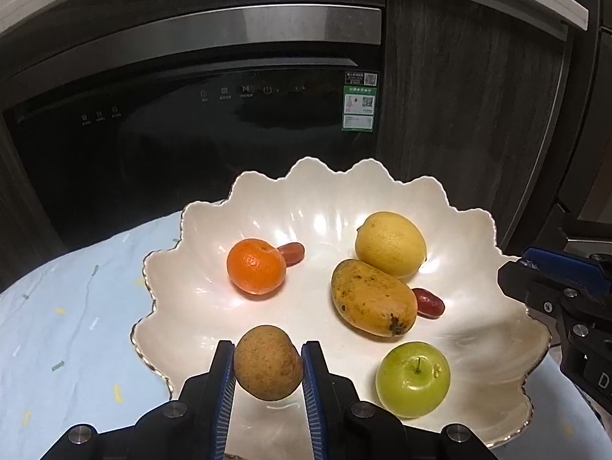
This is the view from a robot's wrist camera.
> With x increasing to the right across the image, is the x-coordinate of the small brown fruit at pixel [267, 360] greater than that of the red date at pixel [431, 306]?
No
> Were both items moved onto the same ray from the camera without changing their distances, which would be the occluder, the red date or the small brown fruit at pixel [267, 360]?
The small brown fruit
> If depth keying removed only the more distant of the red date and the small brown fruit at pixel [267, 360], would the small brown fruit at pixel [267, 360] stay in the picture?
Yes
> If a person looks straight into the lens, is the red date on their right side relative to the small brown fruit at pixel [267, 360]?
No
